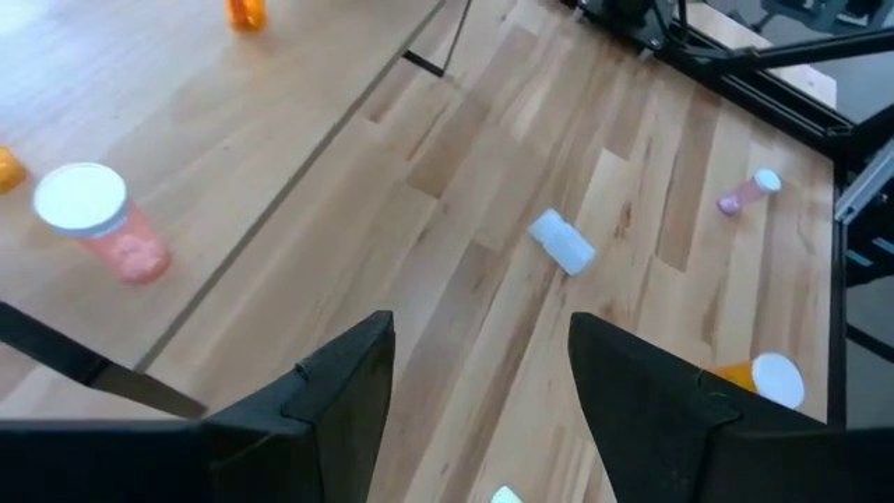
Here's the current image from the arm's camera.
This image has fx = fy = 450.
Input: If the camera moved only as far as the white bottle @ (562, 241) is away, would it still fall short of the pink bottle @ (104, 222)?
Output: no
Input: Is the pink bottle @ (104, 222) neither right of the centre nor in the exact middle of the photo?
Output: yes
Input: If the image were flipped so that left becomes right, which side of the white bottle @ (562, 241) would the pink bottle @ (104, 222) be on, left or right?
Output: right
